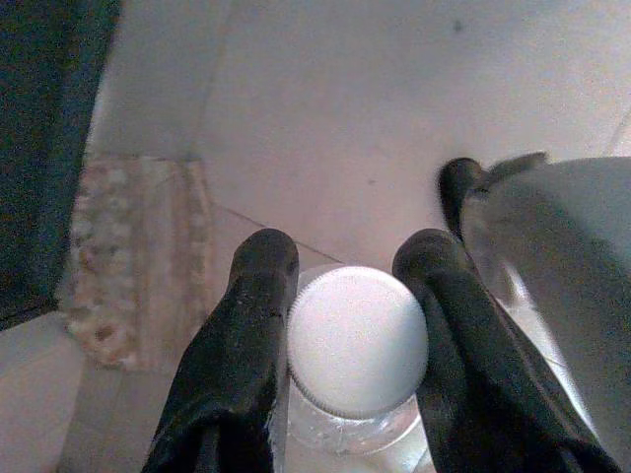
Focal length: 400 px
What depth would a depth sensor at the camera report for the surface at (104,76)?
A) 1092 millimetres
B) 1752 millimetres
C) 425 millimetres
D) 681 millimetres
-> D
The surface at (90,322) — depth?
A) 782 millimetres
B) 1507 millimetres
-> A
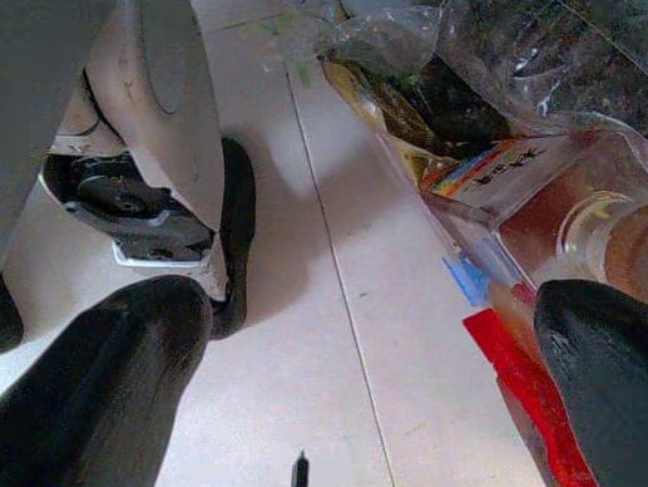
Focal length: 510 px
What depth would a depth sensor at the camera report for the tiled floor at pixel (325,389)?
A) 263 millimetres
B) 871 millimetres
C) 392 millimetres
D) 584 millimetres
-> D
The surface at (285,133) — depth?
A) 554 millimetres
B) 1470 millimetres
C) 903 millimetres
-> A
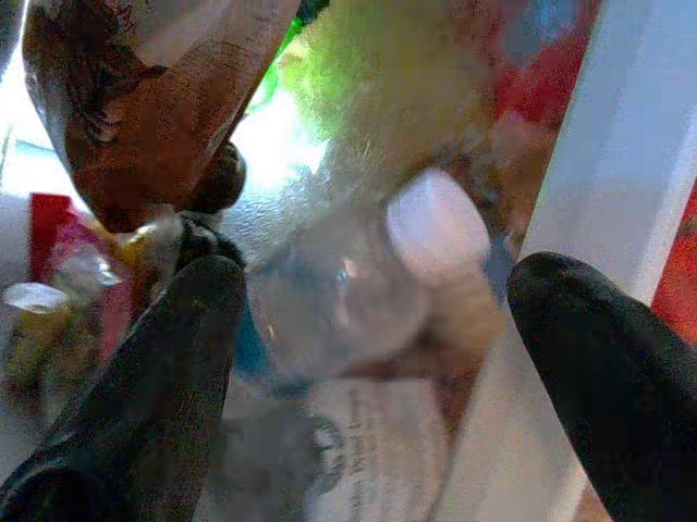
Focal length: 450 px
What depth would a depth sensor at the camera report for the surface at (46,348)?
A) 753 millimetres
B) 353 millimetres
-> B
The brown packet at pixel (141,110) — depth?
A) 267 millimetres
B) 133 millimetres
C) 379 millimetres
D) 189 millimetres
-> A
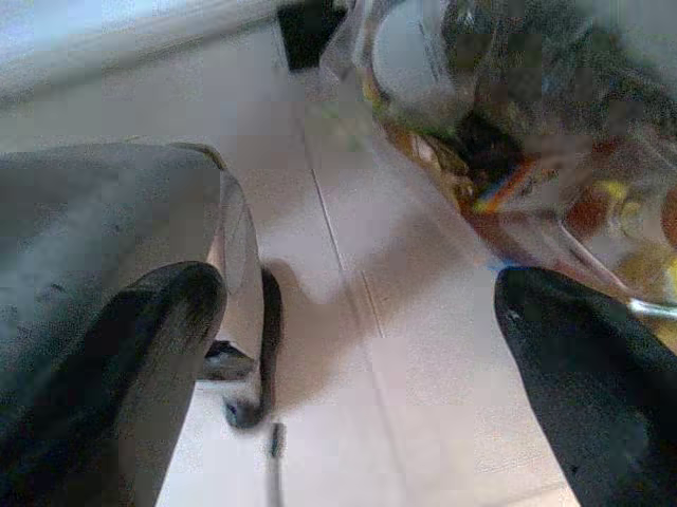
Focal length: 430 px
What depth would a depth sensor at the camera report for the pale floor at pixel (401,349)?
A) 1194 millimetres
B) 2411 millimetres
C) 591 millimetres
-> C
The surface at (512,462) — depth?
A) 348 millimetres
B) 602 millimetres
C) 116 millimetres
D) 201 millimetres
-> B
